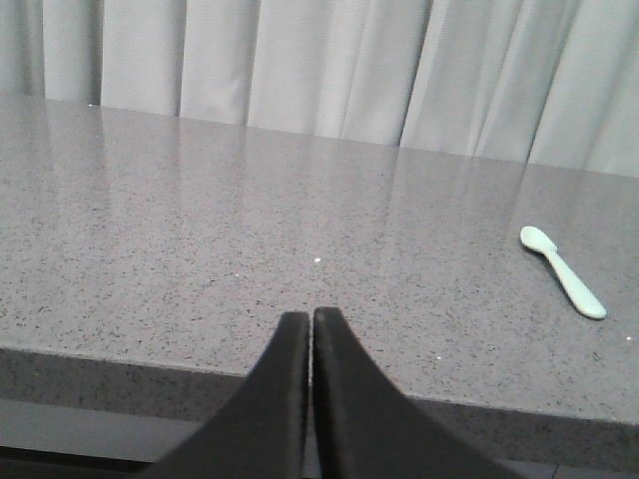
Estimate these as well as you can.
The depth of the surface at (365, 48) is 0.813 m.
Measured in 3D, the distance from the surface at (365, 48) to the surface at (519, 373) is 0.623 m.
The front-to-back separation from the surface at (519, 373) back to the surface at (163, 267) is 0.067 m.
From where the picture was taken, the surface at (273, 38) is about 0.816 m away.
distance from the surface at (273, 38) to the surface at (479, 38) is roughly 0.334 m
